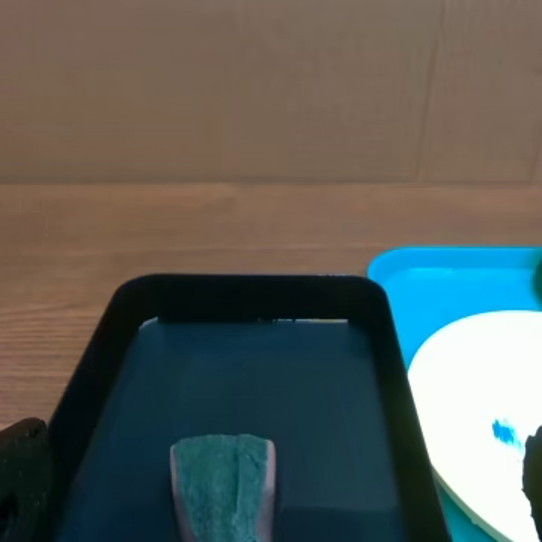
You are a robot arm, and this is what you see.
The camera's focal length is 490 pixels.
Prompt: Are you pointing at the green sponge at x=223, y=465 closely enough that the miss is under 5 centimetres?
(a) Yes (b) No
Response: (b) No

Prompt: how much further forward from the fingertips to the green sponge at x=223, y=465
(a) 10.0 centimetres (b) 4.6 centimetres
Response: (a) 10.0 centimetres

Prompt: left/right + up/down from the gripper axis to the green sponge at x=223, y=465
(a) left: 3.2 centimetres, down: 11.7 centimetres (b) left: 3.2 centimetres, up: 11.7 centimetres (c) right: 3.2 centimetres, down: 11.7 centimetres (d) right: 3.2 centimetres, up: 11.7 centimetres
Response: (a) left: 3.2 centimetres, down: 11.7 centimetres

